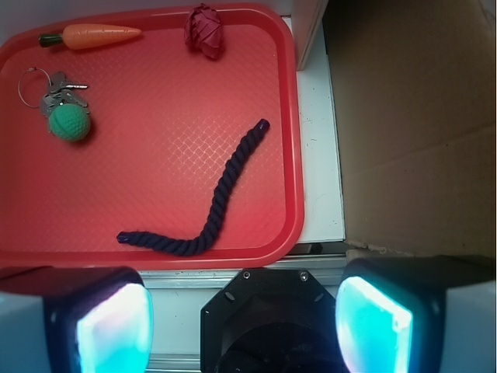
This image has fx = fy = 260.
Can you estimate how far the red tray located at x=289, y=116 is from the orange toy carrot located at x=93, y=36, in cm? 27.2 cm.
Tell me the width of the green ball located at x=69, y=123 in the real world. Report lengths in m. 0.045 m.
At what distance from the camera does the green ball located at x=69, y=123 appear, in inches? 11.2 in.
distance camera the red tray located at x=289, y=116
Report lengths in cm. 30.2 cm.
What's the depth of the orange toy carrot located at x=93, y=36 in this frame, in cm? 31.2 cm.
